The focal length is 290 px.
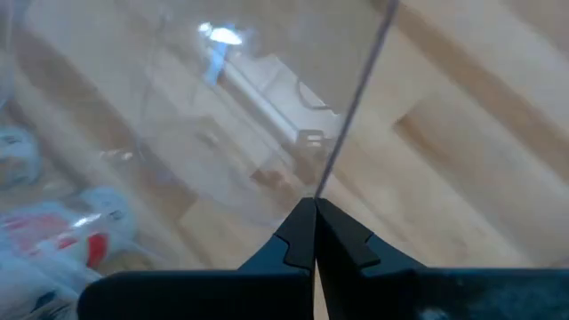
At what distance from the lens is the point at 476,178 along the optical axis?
0.172m

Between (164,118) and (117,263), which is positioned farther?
(117,263)

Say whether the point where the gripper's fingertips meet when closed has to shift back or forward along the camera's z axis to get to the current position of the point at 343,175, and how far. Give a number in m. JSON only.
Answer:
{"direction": "forward", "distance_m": 0.083}

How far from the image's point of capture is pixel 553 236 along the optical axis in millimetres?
166

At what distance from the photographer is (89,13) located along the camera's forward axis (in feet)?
0.732

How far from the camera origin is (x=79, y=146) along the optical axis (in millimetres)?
246

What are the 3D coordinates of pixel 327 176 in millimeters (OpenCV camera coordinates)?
(26, 11, 195)

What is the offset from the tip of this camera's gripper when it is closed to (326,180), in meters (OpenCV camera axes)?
(0.015, -0.005, 0.086)

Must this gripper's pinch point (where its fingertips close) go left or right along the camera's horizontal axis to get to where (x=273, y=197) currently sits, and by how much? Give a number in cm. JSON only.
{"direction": "left", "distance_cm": 2.2}

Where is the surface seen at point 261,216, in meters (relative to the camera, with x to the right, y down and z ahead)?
(-0.020, 0.042, 0.212)

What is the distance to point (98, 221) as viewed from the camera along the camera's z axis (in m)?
0.209

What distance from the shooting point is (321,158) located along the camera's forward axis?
194mm

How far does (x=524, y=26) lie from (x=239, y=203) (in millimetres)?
204

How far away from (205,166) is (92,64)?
127 millimetres

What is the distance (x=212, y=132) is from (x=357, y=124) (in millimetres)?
104

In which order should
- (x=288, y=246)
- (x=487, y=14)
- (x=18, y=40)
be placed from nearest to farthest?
(x=288, y=246) → (x=487, y=14) → (x=18, y=40)

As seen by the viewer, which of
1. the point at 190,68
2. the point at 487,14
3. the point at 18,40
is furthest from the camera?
the point at 18,40

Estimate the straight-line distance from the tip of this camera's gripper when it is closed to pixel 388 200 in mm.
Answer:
95

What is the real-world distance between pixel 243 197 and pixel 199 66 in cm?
10.0

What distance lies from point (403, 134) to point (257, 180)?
0.339ft

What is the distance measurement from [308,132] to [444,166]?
0.284ft

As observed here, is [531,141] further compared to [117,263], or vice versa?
[117,263]

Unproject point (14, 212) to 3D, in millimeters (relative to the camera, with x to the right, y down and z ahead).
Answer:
(-177, 34, 184)

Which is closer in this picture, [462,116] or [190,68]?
[462,116]

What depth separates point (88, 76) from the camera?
23.3cm

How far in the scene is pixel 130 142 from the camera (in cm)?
23.2

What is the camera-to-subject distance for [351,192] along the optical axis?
7.59 inches
